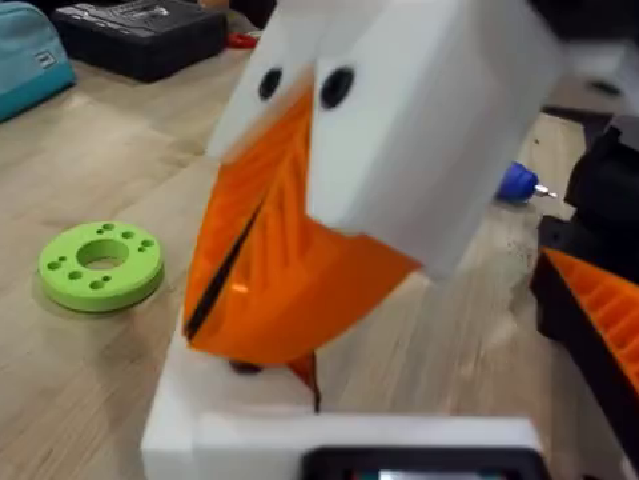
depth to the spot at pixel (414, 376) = 0.358 m
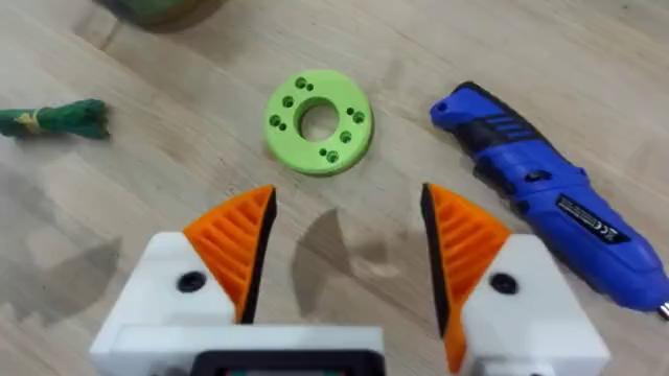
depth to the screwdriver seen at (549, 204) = 0.264 m
